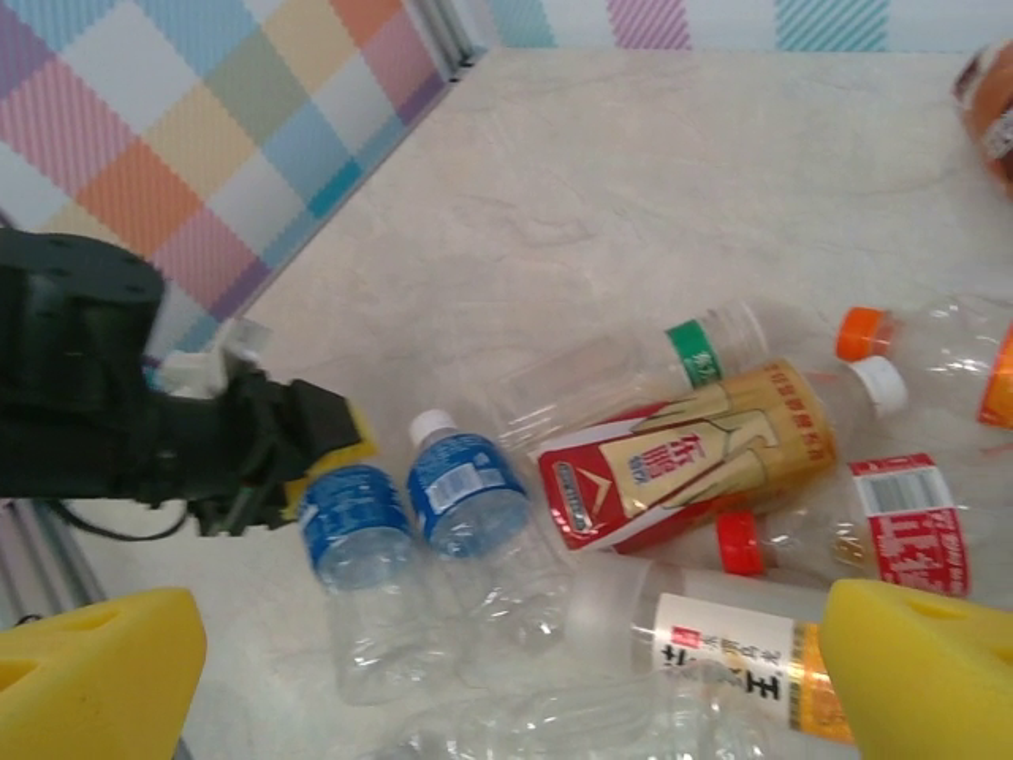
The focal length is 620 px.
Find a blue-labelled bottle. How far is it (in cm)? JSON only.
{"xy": [391, 642], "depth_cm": 35.2}
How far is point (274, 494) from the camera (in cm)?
36.4
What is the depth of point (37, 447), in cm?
26.8
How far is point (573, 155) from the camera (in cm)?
57.0
